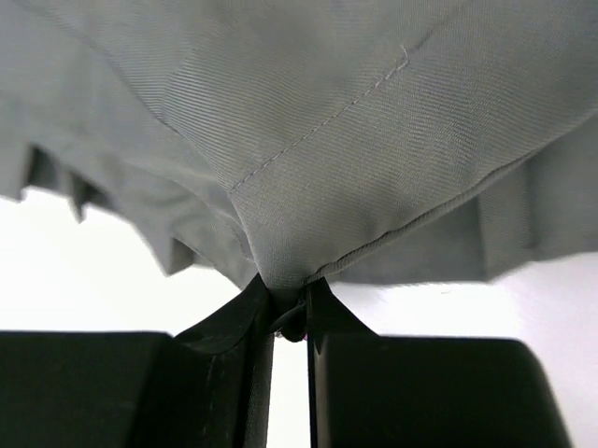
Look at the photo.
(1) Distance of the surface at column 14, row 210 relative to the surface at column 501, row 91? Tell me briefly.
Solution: Somewhere around 290 mm.
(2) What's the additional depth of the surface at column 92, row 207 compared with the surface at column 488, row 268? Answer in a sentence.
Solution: My estimate is 39 mm.
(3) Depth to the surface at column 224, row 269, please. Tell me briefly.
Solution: Depth: 209 mm.
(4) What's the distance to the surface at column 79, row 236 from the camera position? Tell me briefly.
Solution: Looks like 236 mm.
